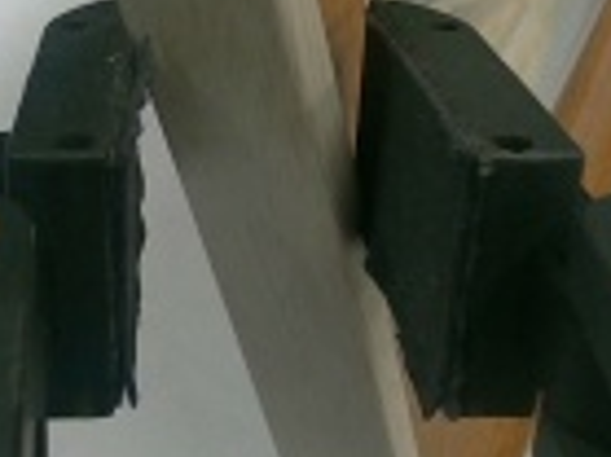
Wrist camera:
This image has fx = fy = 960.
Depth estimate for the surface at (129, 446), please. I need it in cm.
18.7
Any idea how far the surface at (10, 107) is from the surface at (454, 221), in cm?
18.7
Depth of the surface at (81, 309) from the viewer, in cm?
8.4
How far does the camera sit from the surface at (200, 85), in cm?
9.6
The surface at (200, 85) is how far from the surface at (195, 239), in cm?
12.8
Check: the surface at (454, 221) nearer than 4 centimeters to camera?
no
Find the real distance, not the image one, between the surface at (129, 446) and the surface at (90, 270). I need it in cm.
11.2
